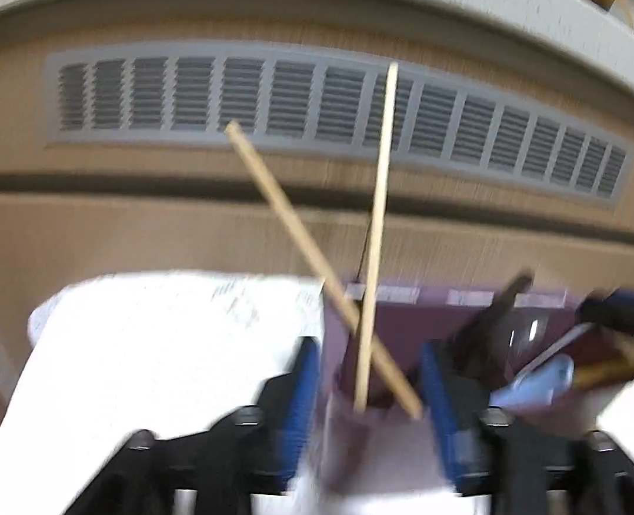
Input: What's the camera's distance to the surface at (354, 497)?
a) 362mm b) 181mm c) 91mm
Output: b
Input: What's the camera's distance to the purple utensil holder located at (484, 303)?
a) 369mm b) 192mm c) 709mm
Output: b
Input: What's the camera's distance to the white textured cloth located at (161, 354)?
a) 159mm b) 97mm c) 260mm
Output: c
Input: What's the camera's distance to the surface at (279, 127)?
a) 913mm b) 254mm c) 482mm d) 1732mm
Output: b
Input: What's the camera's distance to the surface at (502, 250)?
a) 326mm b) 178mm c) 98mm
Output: a
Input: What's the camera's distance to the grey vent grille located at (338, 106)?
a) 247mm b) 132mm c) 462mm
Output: a
